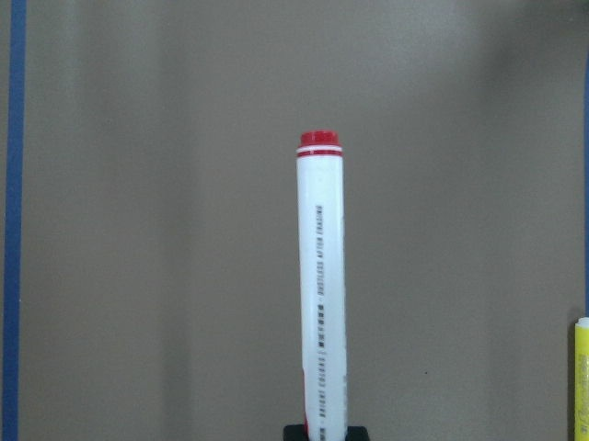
Camera distance of the spot at (406, 121)?
Answer:
roughly 29.6cm
How far is the spot at (172, 245) from me, looking through this camera?
Answer:
roughly 28.1cm
Find out if the spot at (443, 347) is farther than 50cm from the camera
Answer:
no
what depth is the spot at (530, 154) at
Answer:
roughly 30.4cm
Find the real distance, not the image one, between the spot at (172, 245) and the spot at (118, 107).
Answer:
roughly 9.8cm
Let me know the depth of the spot at (470, 393).
Answer:
roughly 29.8cm
Depth reading at the spot at (118, 107)?
Answer:
roughly 27.9cm
